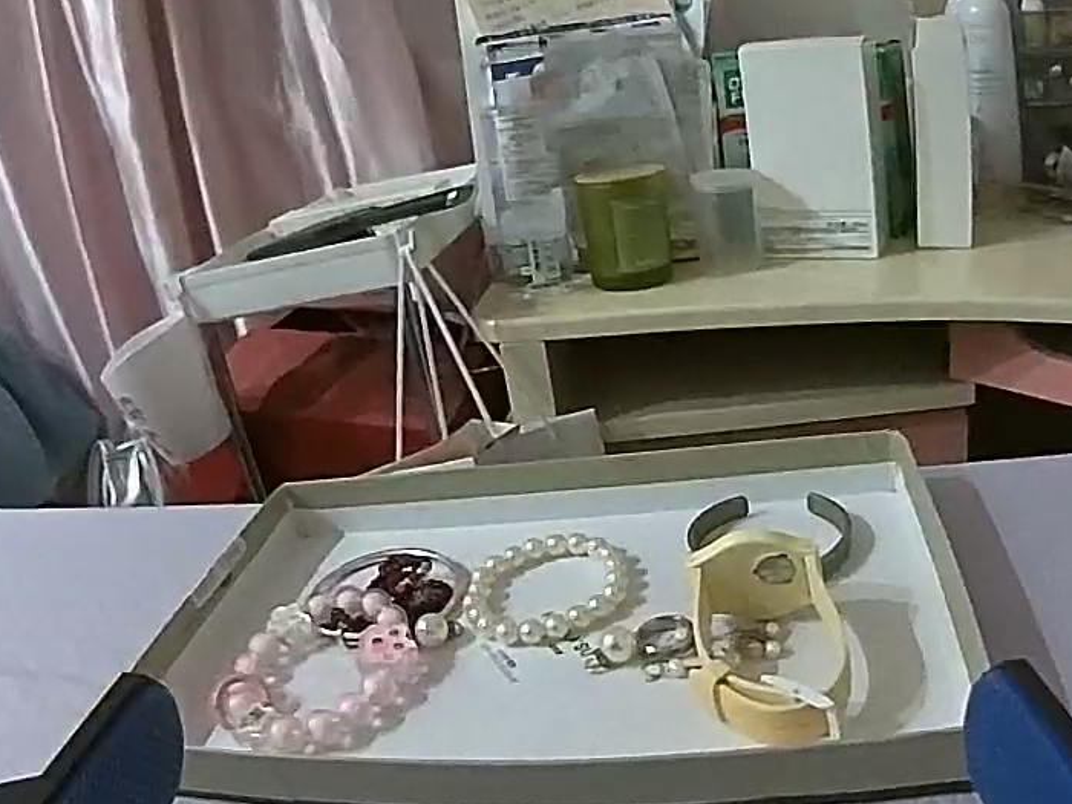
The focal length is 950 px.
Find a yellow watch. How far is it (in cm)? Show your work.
Position in the image: (751, 575)
Edges: (698, 641), (846, 633)
Apparent size = sqrt((846 - 698)^2 + (641 - 633)^2) = 148 px
Physical size ≈ 5.4 cm
Depth = focal length * physical size / apparent size = 950 * 5.4 / 148 = 34.7 cm
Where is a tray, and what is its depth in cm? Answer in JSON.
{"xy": [539, 768], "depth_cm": 25.4}
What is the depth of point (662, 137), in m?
0.783
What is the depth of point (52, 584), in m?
0.448
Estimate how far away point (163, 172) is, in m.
1.053
